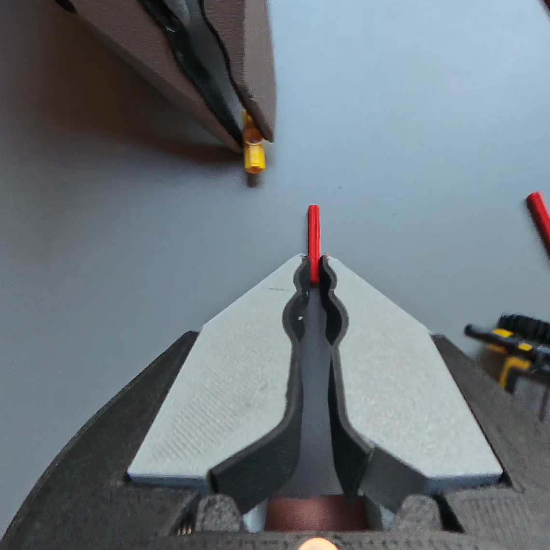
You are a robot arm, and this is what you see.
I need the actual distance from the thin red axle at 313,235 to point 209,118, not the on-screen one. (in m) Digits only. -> 0.057
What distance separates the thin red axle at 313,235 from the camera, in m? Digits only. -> 0.152
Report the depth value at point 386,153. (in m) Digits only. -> 0.162
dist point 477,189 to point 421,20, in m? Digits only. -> 0.081
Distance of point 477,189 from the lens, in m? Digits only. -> 0.157
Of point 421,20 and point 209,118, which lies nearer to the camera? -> point 209,118
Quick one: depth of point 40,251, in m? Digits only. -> 0.161
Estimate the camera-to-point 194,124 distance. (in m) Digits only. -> 0.169
